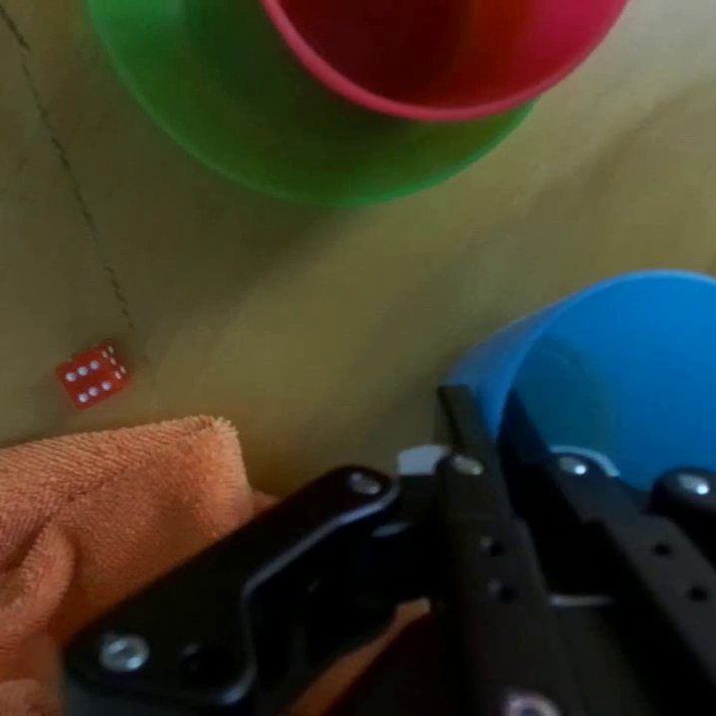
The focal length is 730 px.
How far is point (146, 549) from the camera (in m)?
0.216
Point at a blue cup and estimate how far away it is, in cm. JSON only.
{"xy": [692, 367], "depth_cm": 18.7}
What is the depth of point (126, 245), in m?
0.225
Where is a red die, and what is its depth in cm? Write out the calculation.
Position in the image: (91, 374)
Edge pixels: (65, 391), (122, 360)
Span in the image = sqrt((122 - 65)^2 + (391 - 360)^2) = 65 px
Real span ≈ 1.9 cm
Distance = focal length * real span / span in the image = 730 * 1.9 / 65 = 21.3 cm
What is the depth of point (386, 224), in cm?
22.9
